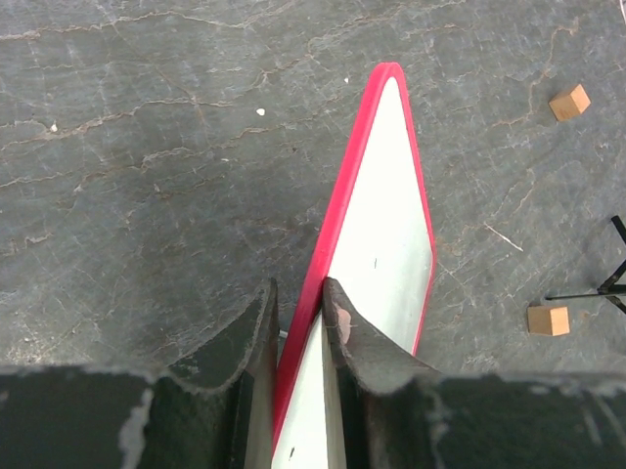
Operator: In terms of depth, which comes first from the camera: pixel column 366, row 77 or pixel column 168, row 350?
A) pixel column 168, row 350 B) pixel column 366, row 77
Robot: A
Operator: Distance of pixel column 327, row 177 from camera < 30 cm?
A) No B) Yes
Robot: A
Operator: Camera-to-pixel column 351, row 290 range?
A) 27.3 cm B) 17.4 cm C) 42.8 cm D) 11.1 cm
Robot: B
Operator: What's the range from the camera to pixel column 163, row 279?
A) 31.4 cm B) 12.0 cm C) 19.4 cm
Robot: A
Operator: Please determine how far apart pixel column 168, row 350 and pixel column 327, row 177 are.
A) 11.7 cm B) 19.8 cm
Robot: B
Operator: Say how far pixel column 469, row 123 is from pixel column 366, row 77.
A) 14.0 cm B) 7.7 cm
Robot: A
